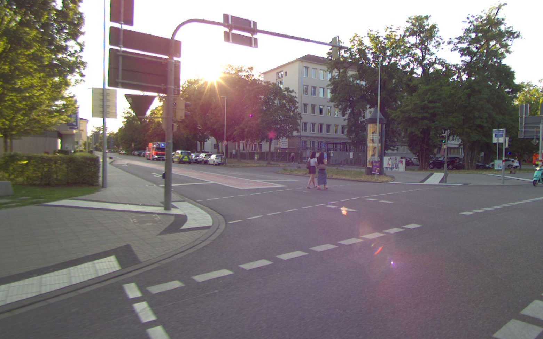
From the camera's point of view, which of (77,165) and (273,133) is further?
(273,133)

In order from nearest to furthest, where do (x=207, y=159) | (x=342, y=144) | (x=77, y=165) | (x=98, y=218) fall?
1. (x=98, y=218)
2. (x=77, y=165)
3. (x=207, y=159)
4. (x=342, y=144)

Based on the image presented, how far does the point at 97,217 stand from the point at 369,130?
898 inches

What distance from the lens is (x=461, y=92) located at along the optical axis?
113ft

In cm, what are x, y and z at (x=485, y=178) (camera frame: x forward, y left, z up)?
(2480, -1584, -60)

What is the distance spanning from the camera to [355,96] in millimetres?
48636

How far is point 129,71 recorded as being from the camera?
373 inches

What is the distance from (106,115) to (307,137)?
48734 mm

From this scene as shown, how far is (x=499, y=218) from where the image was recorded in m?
8.21

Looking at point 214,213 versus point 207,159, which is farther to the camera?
point 207,159

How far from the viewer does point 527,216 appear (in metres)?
8.32

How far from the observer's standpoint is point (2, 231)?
6.72 m

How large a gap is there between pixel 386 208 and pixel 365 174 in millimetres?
16849

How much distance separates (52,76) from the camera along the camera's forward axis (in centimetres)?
1542

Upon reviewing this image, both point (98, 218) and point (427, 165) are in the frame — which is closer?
point (98, 218)

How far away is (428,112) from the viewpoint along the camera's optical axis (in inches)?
1417

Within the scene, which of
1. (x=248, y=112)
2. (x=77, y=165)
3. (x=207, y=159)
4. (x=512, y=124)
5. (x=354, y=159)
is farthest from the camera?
(x=354, y=159)

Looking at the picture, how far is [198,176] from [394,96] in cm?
4422

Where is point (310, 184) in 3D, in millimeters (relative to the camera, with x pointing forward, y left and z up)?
(17393, -1991, -727)

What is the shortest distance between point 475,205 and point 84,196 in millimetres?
12284

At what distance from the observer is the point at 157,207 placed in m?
9.90

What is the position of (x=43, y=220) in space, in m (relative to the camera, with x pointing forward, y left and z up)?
(7.82, 4.92, -1.05)

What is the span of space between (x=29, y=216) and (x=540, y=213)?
41.5 feet
